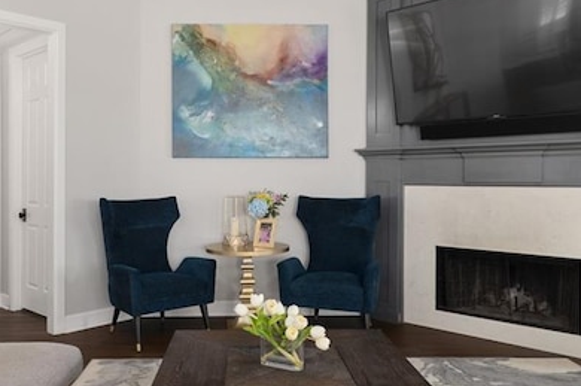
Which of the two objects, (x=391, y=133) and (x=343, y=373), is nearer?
(x=343, y=373)

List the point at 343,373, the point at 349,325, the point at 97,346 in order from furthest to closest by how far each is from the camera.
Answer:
the point at 349,325 → the point at 97,346 → the point at 343,373

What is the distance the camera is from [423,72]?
14.2ft

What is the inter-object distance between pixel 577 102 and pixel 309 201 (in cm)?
205

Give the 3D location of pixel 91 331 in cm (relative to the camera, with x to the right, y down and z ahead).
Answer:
(-157, 109, 418)

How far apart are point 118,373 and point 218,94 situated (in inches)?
95.0

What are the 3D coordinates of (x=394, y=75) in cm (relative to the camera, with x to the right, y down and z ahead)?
(84, -96, 449)

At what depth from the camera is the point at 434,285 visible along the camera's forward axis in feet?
14.7

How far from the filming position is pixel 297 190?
4743mm

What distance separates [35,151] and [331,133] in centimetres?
261

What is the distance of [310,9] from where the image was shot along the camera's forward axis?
472 centimetres

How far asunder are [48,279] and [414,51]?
3.47m

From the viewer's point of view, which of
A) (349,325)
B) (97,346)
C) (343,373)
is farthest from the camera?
(349,325)

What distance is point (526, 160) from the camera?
4047 millimetres

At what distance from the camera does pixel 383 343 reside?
2.59 m

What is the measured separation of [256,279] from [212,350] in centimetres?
239

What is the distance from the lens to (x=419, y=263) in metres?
4.57

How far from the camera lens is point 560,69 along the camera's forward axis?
3749 millimetres

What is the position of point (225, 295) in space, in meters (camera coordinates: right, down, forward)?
(-0.58, 0.91, 4.78)

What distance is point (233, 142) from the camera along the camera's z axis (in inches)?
183

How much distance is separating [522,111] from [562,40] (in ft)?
1.68

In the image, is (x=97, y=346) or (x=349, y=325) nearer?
(x=97, y=346)

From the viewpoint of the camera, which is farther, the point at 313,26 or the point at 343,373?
the point at 313,26
